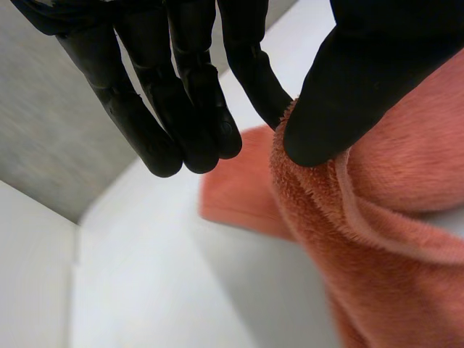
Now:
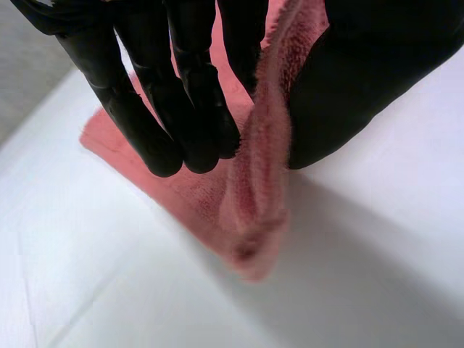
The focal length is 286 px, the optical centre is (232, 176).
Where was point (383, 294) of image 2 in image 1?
out of view
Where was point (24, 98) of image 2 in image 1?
[123, 159]
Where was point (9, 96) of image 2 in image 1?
[111, 156]
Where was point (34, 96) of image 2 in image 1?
[131, 157]
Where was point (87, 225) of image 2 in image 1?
out of view
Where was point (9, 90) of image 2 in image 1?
[112, 151]
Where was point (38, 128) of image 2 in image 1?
[134, 192]
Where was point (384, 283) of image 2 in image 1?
out of view
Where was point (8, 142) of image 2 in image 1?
[104, 199]
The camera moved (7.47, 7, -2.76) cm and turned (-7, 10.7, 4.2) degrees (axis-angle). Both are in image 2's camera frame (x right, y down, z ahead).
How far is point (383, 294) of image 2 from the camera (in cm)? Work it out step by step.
In image 1: out of view, so can't triangulate
Estimated depth ≈ 12.8 cm
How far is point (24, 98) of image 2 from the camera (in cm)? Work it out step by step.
In image 1: (123, 159)
Lens distortion: small
Corrected for the turn = (123, 159) rotated by (7, -10.7, -4.2) degrees = (52, 131)
Disparity in y = 131 - 98 = 33 px
Pixels from centre = 131 - 176 = -45 px
Depth = (focal length × move down - pixels from centre × move ahead) / disparity = (286 × 7 - (-45) × (-2.76)) / 33 = (2002 - 124.2) / 33 = 1877.8 / 33 = 56.9 cm
